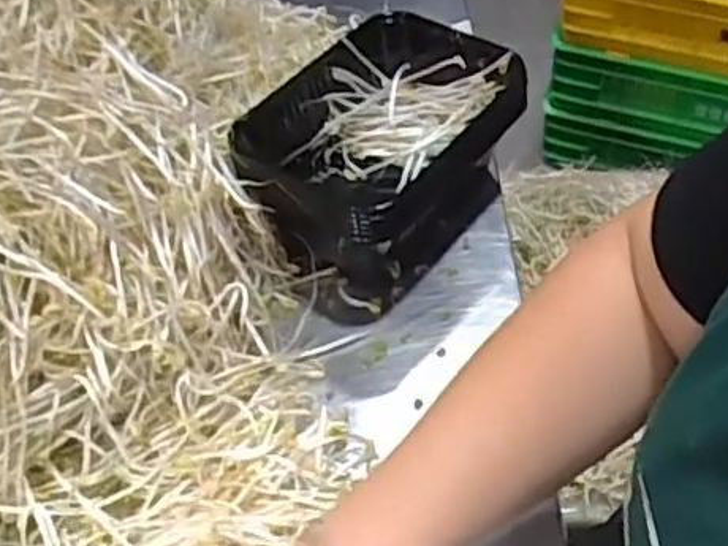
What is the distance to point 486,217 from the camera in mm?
610

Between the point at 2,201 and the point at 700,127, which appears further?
the point at 700,127

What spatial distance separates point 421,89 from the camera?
626mm

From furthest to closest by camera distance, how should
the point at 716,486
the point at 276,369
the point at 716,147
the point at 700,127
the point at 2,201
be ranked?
1. the point at 700,127
2. the point at 276,369
3. the point at 2,201
4. the point at 716,147
5. the point at 716,486

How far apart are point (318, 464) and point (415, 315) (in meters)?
0.125

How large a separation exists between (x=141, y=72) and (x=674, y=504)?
43.1 cm

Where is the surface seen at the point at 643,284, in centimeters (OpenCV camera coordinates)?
(11.8, 0.5, 37.1)

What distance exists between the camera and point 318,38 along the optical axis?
710 millimetres

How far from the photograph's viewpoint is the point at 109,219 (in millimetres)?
497

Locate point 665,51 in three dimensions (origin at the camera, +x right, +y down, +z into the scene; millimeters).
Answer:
(466, -343, 1364)

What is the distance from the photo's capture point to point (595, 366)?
0.368 meters

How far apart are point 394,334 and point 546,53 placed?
6.810 feet

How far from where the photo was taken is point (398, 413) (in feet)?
1.677

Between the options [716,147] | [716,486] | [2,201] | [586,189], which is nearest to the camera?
[716,486]

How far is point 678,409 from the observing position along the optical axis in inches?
10.32

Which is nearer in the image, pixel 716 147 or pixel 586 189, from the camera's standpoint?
pixel 716 147

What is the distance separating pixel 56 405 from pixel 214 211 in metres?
0.143

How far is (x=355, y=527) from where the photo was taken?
1.223 feet

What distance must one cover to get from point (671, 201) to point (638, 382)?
78 mm

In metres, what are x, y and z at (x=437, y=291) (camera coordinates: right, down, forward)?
(0.047, 0.012, 0.565)

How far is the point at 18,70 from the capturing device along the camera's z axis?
53.5 cm

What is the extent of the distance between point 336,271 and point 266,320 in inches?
2.34

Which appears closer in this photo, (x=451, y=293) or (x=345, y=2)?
(x=451, y=293)
